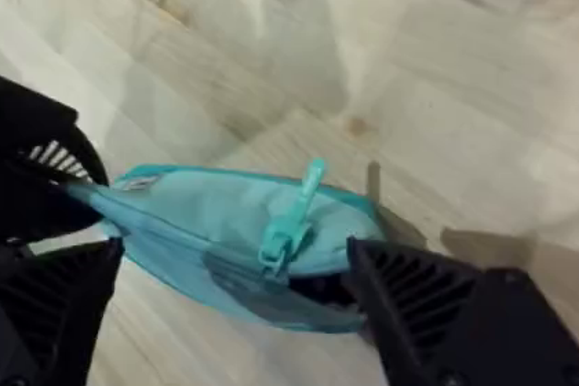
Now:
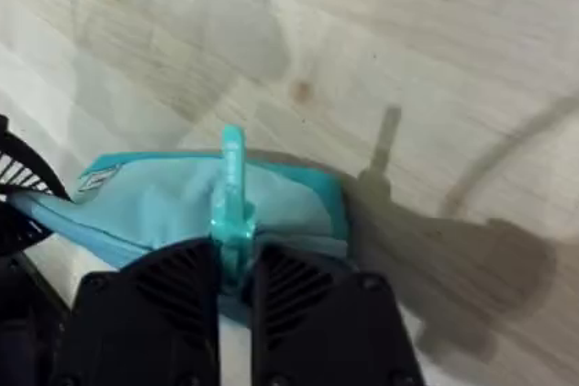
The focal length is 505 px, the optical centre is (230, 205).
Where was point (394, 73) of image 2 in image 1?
[448, 122]
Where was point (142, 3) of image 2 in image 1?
[210, 30]
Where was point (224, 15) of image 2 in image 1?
[292, 52]
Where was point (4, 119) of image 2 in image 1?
[75, 113]
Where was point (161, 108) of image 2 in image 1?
[213, 126]
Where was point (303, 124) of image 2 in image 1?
[355, 156]
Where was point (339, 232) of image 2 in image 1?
hidden
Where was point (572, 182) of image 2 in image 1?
out of view
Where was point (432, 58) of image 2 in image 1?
[484, 114]
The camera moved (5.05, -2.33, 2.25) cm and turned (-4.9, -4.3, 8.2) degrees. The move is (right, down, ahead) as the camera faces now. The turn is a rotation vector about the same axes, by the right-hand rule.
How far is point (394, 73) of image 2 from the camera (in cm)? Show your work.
Match in image 1: (448, 122)
Lens distortion: small
With the camera's turn undone = (448, 122) rotated by (4.9, 4.3, -8.2) degrees = (481, 38)
Shift in x = 481 - 394 = 87 px
Pixels from centre = 481 - 230 = 251 px
Depth = (focal length * move right - pixels from centre * move ahead) / shift = (505 * 5.05 - 251 * 2.25) / 87 = (2550.25 - 564.75) / 87 = 1985.5 / 87 = 22.8 cm
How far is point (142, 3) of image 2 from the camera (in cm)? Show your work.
Match in image 1: (210, 30)
Lens distortion: small
With the camera's turn undone = (210, 30) rotated by (4.9, 4.3, -8.2) degrees = (219, -17)
Shift in x = 219 - 142 = 77 px
Pixels from centre = 219 - 230 = -11 px
Depth = (focal length * move right - pixels from centre * move ahead) / shift = (505 * 5.05 - (-11) * 2.25) / 77 = (2550.25 - (-24.75)) / 77 = 2575 / 77 = 33.4 cm
